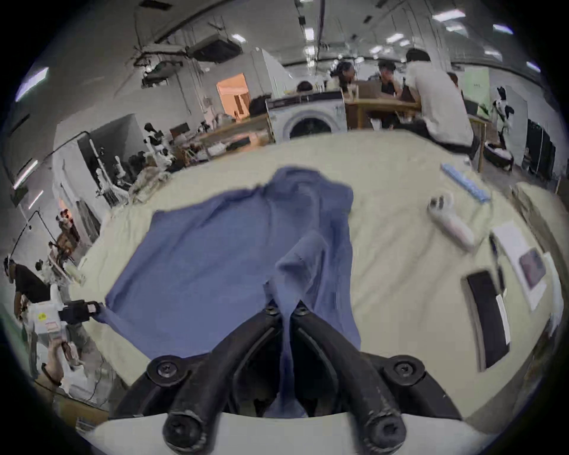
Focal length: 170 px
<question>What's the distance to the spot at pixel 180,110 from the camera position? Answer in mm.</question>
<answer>4165 mm</answer>
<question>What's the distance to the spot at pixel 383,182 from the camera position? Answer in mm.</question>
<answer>360 mm</answer>
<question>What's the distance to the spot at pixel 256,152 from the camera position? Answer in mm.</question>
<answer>832 mm</answer>
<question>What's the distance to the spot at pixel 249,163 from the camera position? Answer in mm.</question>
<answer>698 mm</answer>
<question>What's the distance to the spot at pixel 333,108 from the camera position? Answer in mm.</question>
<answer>1012 mm</answer>
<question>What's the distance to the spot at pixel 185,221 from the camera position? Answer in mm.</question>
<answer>405 mm</answer>
